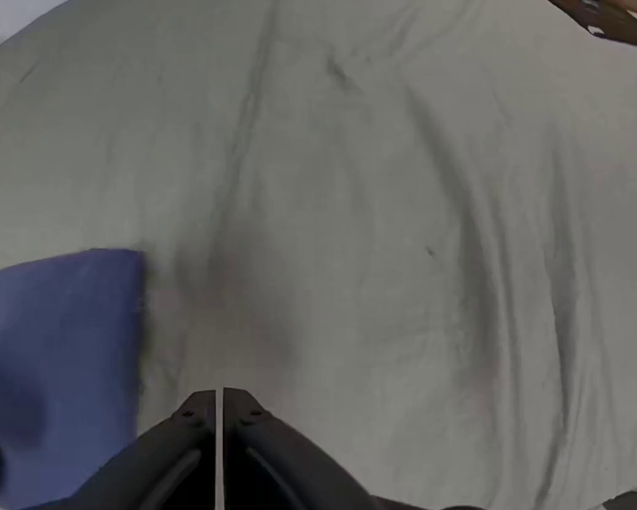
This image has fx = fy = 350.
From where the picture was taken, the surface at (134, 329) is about 191 mm away.
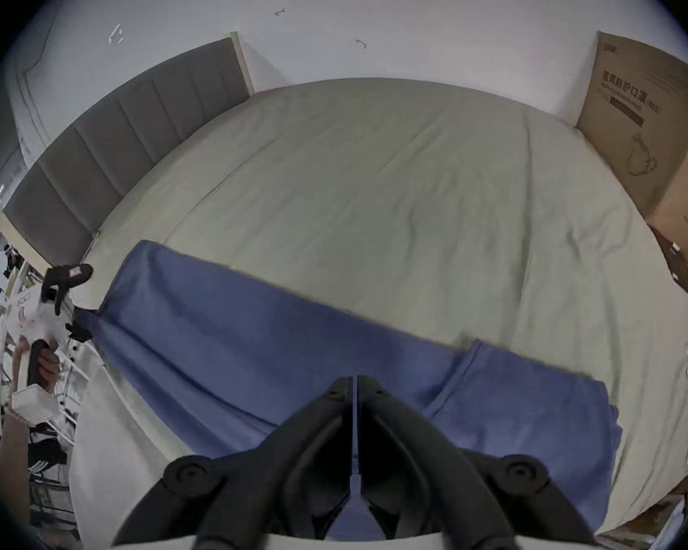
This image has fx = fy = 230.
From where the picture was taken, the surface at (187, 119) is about 647 mm away.
